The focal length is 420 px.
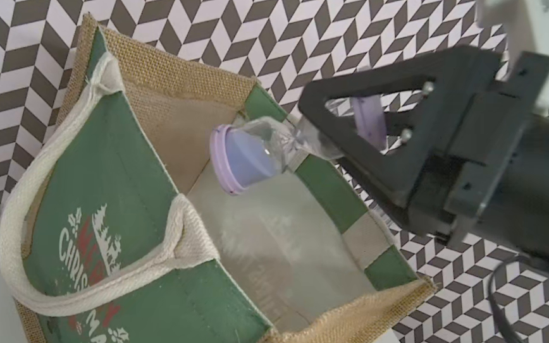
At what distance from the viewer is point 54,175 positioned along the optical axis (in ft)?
0.972

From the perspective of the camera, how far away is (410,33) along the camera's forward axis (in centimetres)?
57.2

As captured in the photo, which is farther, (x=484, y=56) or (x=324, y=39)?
(x=324, y=39)

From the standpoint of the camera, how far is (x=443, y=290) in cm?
77.4

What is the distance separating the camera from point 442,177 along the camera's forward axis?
0.209m

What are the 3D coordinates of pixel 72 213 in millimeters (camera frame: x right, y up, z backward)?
(-143, -27, -279)

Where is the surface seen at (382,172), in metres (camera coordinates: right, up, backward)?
(0.047, -0.002, -0.212)

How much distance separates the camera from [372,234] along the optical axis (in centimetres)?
35.7

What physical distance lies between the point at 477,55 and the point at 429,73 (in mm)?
18

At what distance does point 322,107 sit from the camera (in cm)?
24.4

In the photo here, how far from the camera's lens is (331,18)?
19.45 inches

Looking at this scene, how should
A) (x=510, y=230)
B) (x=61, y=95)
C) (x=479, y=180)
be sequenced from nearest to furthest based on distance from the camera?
(x=479, y=180) < (x=510, y=230) < (x=61, y=95)

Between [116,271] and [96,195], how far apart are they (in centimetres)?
6.1

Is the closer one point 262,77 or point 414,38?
point 262,77

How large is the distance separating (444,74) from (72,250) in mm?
239

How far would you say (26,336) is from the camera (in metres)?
0.316

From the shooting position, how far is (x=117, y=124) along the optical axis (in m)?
0.251

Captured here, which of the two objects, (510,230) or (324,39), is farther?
(324,39)

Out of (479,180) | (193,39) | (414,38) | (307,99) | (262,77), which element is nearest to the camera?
(479,180)

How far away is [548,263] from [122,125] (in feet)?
0.733

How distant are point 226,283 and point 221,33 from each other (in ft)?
0.965

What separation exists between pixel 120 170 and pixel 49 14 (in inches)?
6.67

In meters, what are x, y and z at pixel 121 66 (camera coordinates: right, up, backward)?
(-0.113, 0.072, -0.310)
